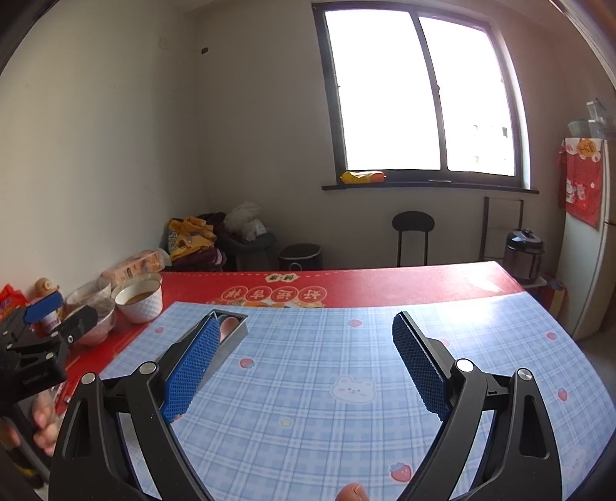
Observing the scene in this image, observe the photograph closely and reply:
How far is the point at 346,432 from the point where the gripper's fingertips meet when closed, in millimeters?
220

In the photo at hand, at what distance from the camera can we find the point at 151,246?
97.7 cm

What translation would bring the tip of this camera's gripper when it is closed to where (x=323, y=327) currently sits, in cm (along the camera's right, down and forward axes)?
(3.7, 10.5, 33.1)

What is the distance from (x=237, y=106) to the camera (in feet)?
4.02

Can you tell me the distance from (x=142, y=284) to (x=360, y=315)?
606 mm

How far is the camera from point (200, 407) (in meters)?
0.28

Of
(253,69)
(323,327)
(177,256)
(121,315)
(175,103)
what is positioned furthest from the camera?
(253,69)

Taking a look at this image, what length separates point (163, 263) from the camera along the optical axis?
0.88 meters

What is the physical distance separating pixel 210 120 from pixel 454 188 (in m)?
1.58

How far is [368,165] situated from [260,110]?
74.2 cm

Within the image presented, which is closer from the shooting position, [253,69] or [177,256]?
[177,256]

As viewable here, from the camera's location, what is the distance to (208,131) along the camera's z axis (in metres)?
1.30

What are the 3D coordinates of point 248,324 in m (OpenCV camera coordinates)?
(-0.121, 0.149, 0.493)

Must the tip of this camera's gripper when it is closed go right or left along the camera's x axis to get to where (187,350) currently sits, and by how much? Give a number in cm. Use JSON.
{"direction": "left", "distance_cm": 4.5}

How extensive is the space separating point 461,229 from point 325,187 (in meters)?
0.88

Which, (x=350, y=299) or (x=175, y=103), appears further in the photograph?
(x=175, y=103)

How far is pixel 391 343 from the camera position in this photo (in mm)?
386

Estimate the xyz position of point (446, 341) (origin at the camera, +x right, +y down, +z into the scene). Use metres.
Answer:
(0.259, 0.154, 0.355)

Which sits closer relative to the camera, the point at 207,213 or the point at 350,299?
the point at 350,299

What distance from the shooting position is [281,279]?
27.44 inches

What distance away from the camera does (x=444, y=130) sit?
1171mm

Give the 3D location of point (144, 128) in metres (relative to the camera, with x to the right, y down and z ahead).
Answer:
(-0.787, -0.629, 0.855)

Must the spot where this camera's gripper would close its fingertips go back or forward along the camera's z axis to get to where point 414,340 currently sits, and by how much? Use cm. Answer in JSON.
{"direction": "back", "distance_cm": 4.8}

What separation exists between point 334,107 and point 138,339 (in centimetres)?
143.3

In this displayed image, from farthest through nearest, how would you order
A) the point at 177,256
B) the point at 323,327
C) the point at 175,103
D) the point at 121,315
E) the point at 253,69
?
the point at 253,69 → the point at 175,103 → the point at 177,256 → the point at 121,315 → the point at 323,327

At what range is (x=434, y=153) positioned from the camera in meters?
1.24

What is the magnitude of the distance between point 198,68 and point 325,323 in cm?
175.7
